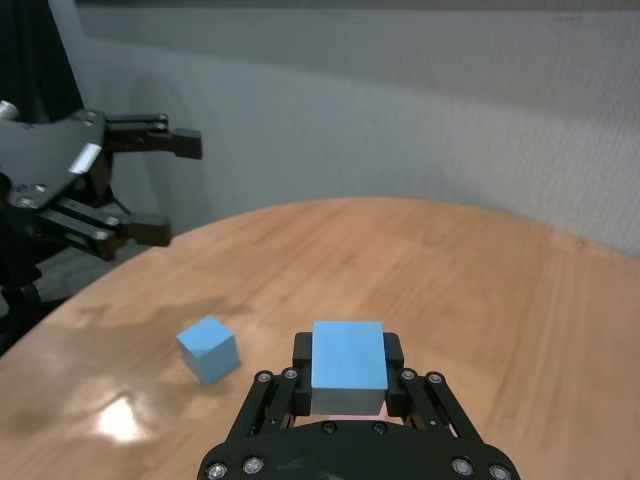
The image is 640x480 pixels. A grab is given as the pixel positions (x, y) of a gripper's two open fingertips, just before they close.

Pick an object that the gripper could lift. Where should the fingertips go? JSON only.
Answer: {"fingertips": [[179, 379], [239, 338]]}

